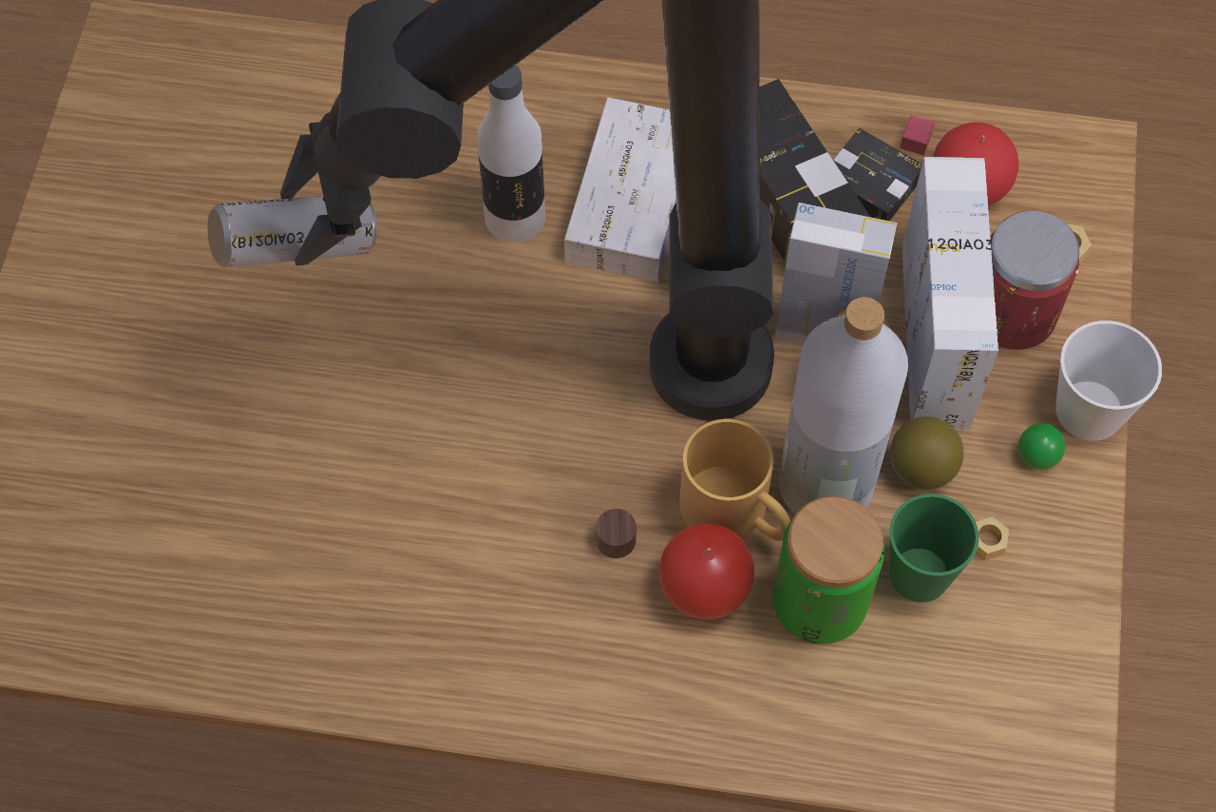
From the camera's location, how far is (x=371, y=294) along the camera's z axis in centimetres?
192.1

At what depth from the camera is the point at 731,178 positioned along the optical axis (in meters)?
1.543

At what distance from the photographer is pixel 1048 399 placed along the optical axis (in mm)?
1869

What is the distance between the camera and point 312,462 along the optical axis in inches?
72.39

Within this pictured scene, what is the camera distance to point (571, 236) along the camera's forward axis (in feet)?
6.237

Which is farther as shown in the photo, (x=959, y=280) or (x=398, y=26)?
(x=959, y=280)

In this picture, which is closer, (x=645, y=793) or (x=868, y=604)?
(x=868, y=604)

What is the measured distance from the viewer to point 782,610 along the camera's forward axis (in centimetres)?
173.8

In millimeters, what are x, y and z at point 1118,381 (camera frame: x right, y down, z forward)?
(477, -23, 1854)

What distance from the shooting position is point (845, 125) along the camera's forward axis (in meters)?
2.012

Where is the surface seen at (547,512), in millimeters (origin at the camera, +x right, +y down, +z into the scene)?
(-55, 97, 1816)

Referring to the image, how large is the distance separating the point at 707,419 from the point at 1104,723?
0.447 metres

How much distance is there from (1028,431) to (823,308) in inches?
8.58

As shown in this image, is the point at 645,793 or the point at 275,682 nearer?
the point at 275,682

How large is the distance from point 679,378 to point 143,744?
1.193m

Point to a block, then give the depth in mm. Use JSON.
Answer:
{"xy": [917, 135], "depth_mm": 1981}

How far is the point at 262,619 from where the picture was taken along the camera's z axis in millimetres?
1768

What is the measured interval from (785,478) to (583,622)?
222mm
